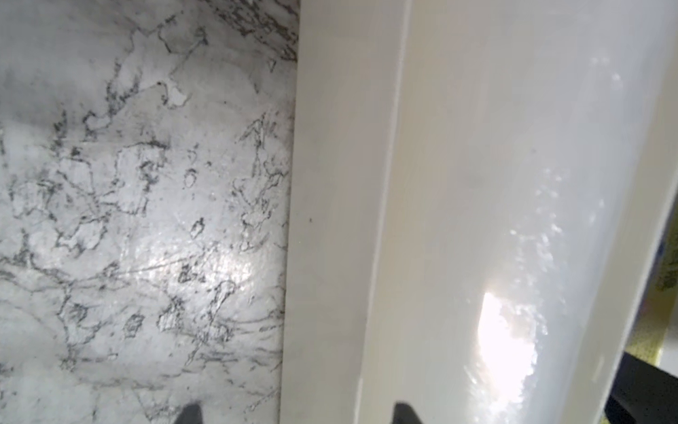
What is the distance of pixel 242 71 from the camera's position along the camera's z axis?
0.135 meters

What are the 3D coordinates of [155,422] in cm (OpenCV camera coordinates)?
(-7.1, 7.5, 17.5)

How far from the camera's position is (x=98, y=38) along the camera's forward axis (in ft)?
0.380

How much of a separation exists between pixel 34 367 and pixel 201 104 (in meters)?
0.102

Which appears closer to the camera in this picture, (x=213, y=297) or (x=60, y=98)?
(x=60, y=98)

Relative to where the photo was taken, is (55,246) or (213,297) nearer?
(55,246)

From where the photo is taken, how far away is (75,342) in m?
0.150

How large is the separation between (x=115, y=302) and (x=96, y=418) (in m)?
0.047

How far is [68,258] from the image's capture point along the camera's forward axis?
0.452 ft

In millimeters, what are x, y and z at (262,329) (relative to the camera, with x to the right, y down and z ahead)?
(-30, 42, 177)

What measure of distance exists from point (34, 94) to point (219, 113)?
0.052 meters

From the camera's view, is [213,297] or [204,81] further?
[213,297]

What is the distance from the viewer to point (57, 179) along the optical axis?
0.127 metres

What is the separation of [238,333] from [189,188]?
59 mm

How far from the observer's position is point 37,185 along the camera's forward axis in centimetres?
12.5

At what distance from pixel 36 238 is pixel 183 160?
5.0 cm

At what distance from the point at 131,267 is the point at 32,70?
65 mm

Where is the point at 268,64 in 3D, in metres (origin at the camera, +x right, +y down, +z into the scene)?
(-0.022, -0.043, 0.137)

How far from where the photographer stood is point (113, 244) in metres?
0.141

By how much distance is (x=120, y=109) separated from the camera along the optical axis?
0.126 m

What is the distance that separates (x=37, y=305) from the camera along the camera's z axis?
140mm
